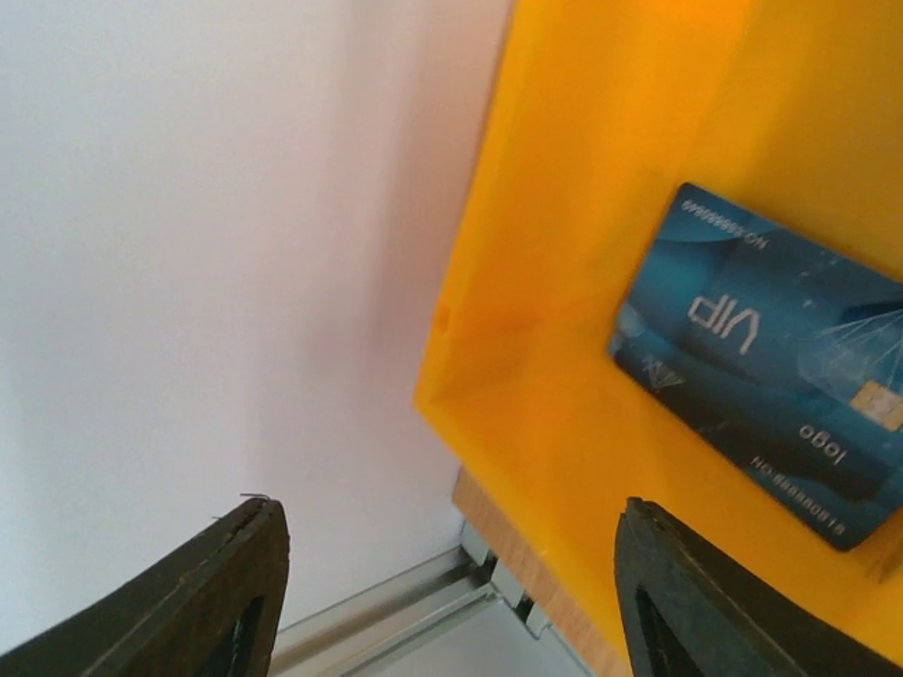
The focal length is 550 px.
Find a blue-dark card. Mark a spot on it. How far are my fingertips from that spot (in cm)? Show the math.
Where the fingertips would meet: pixel (450, 529), depth: about 9.5 cm
Blue-dark card: pixel (754, 330), depth: about 15.5 cm
Ahead = object depth - fingertip depth = 15.5 - 9.5 = 6.0 cm
Right of the fingertips: about 8.6 cm
Down from the fingertips: about -3.5 cm
Total distance = sqrt(ahead^2 + right^2 + down^2) = sqrt(6.0^2 + 8.6^2 + (-3.5)^2) = 11.1 cm
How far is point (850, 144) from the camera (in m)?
0.137
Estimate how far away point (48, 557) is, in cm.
17.1
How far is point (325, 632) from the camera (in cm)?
27.9
